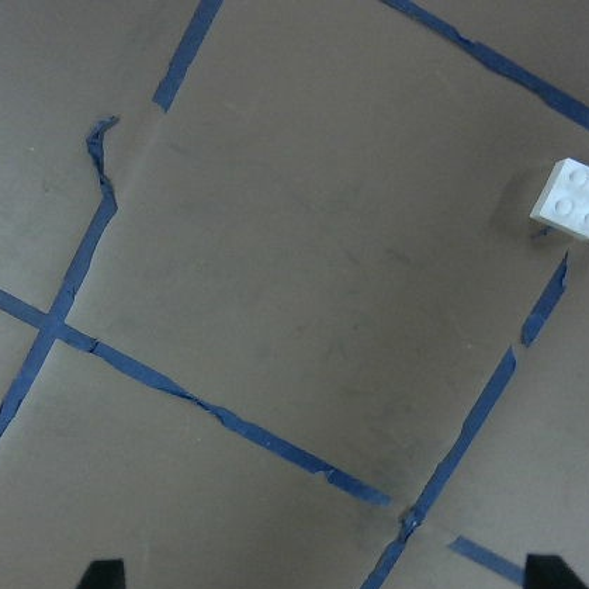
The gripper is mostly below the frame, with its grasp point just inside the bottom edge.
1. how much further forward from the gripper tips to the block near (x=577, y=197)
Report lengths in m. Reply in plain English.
0.181 m along the approach axis.
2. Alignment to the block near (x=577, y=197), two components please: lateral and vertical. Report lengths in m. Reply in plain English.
0.142 m right and 0.114 m up, then it's aligned.
